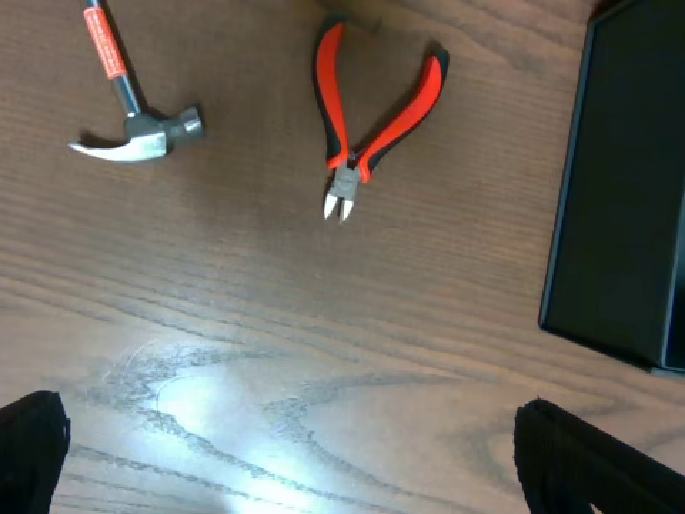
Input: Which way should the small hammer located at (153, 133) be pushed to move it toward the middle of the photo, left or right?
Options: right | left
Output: right
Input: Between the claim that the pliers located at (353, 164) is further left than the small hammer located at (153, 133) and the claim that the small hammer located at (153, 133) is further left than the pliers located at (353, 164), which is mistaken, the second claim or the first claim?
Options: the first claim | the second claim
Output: the first claim
